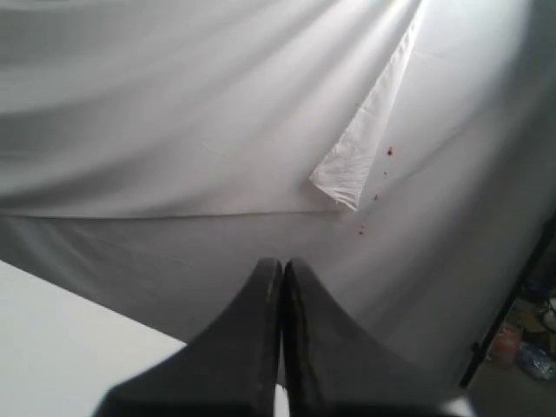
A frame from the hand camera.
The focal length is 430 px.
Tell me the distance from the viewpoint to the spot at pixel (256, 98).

I'd estimate 3.8 feet.

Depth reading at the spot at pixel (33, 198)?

Approximately 4.4 feet.

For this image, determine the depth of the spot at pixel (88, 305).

I'd say 2.6 feet.

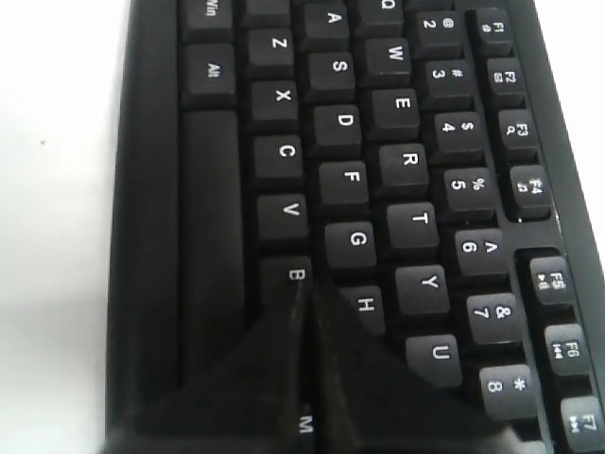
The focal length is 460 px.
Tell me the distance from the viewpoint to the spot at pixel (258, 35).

I'd estimate 0.5 feet.

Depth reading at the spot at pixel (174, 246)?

Approximately 0.4 feet.

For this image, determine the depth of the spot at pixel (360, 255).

I'd say 0.4 feet.

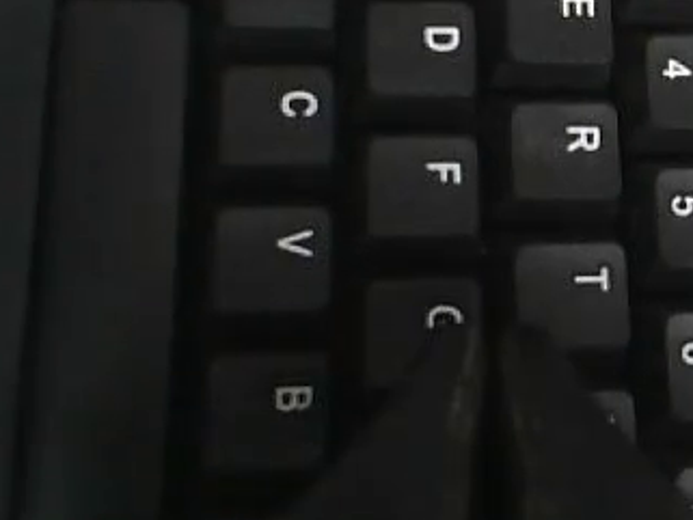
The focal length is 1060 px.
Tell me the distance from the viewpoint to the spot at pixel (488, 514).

I'd estimate 0.4 feet.

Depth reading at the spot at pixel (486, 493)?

Approximately 0.3 feet.

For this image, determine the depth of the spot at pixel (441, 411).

I'd say 0.3 feet.

